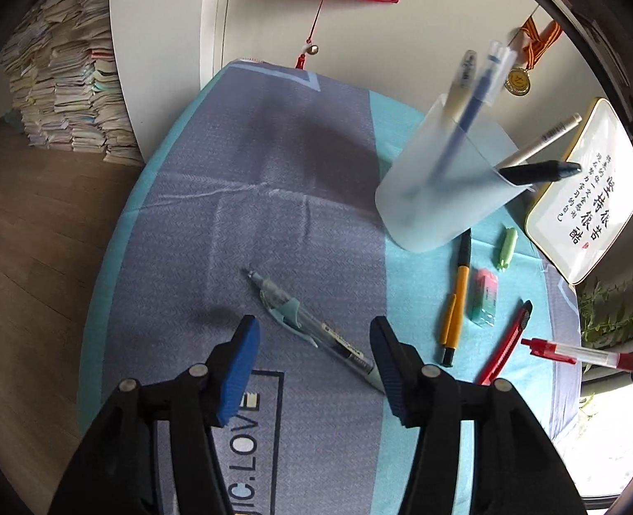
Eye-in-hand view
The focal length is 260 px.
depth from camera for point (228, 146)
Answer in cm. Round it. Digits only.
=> 17
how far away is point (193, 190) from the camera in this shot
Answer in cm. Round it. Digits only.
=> 15
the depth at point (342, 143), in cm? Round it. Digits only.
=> 20
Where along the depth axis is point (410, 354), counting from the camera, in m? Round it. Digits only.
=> 0.09
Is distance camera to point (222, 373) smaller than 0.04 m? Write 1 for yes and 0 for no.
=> 0
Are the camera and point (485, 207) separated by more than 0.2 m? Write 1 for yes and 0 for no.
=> 0
